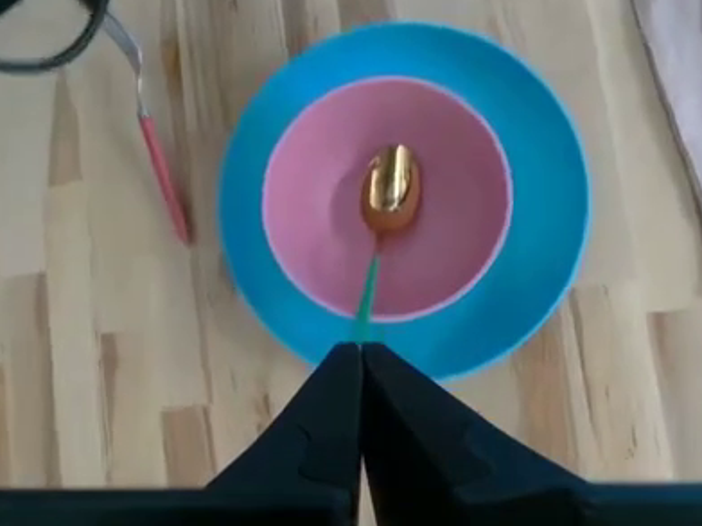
Which of these two is further from the camera: the point at (266, 29), the point at (634, 492)? Use a full sentence. Of the point at (266, 29) and the point at (634, 492), the one with the larger depth is the point at (266, 29).
Less than 100 cm from the camera: is that where the point at (315, 76) is? yes
Distance, the point at (634, 492) to the point at (162, 81)? No need to be exact. Use a full sentence. Going straight from the point at (634, 492) to the point at (162, 81) covers 49 cm.
Which would the camera see as farther away: the point at (201, 29) or the point at (471, 259)? Use a full sentence. Checking the point at (201, 29) against the point at (471, 259), the farther from the camera turns out to be the point at (201, 29).
I want to know how far the point at (99, 300) is from the camera. No need to be exact. Use a full sentence. The camera is separated from the point at (99, 300) by 45 cm.
Checking: how far is the point at (162, 81) from my camera right now? No need to be exact. Use a full sentence. The range from the camera to the point at (162, 81) is 47 cm.
